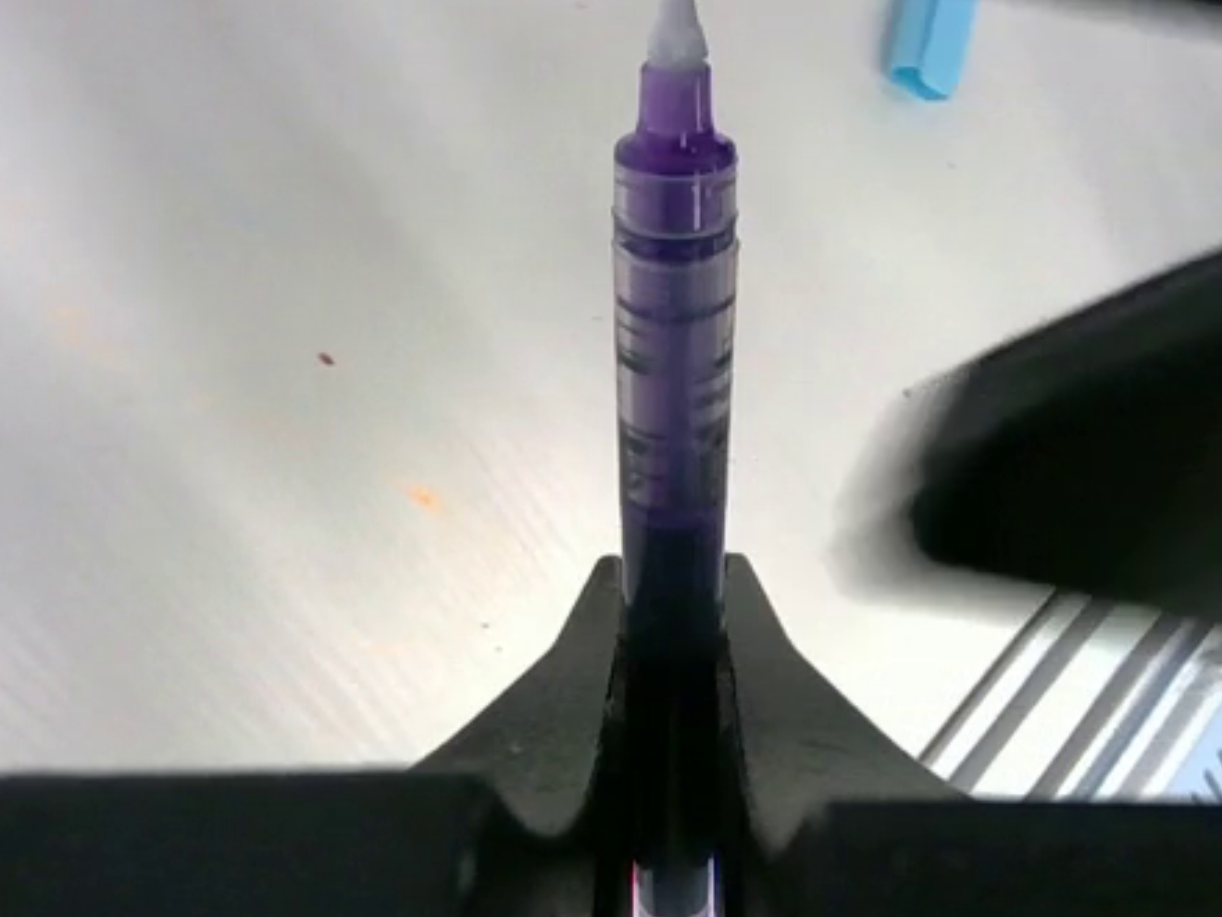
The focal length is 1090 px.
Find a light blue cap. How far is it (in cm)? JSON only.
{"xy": [937, 1], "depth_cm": 34.0}
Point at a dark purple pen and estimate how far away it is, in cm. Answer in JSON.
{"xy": [673, 162], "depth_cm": 7.9}
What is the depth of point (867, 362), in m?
0.341
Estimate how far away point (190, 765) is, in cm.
24.2
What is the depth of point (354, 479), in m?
0.263
